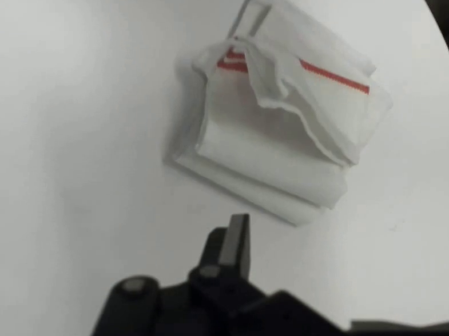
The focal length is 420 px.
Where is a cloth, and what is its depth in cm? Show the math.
Location: (271, 142)
Endpoints: (227, 190), (318, 22)
Size in the image = sqrt((318 - 227)^2 + (190 - 22)^2) = 191 px
Real size ≈ 17.3 cm
Depth = focal length * real size / size in the image = 420 * 17.3 / 191 = 38.0 cm
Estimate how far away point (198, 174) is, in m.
0.36
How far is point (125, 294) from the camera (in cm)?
10.2
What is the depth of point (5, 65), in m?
0.30
